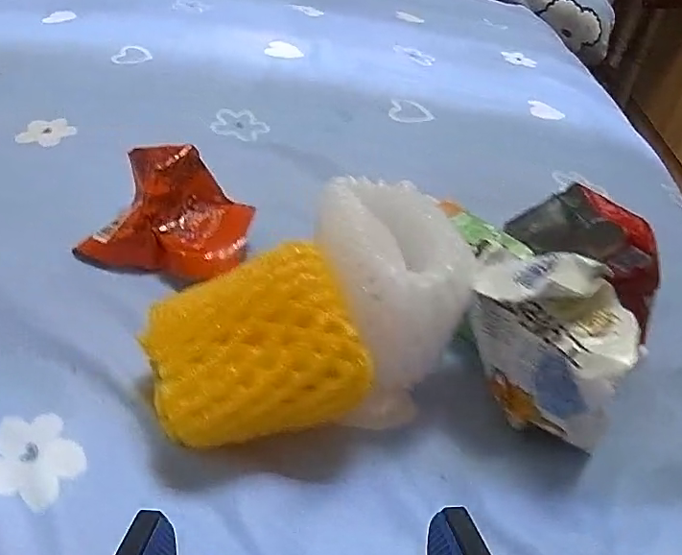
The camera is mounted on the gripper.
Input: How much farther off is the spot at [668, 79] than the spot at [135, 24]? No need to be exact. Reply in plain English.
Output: Estimated 1.35m.
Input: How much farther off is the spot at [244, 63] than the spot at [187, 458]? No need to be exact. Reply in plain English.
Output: Estimated 0.29m.
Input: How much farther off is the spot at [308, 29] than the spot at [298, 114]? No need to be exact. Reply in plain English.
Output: Estimated 0.15m.
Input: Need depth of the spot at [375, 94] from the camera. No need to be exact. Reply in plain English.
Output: Close to 0.47m.
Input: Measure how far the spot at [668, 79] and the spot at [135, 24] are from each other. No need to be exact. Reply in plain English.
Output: It comes to 2.01m.
